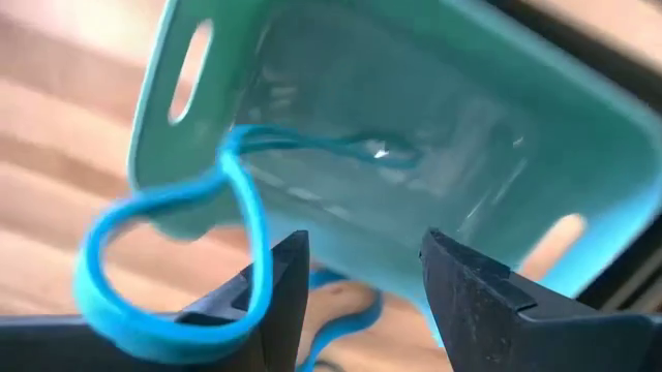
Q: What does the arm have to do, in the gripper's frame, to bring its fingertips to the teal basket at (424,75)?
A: 2.6 cm to the right / 5.0 cm up / 5.3 cm forward
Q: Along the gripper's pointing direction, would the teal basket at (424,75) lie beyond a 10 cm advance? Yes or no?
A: no
